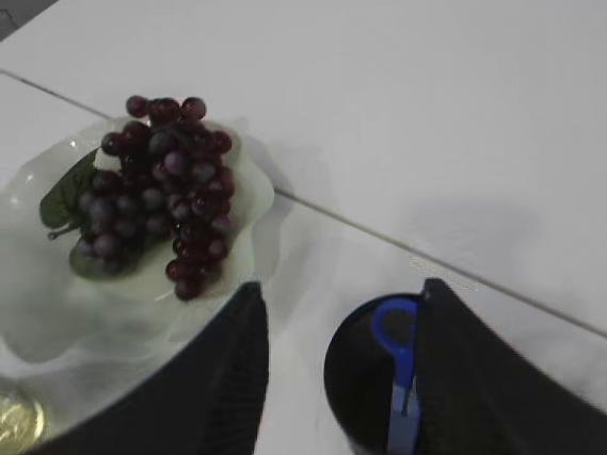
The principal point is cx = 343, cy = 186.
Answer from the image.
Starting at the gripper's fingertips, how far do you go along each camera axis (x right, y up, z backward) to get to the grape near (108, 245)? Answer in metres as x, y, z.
-0.178, -0.020, -0.280
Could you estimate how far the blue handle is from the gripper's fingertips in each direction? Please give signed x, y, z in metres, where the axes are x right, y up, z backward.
0.032, -0.062, -0.153
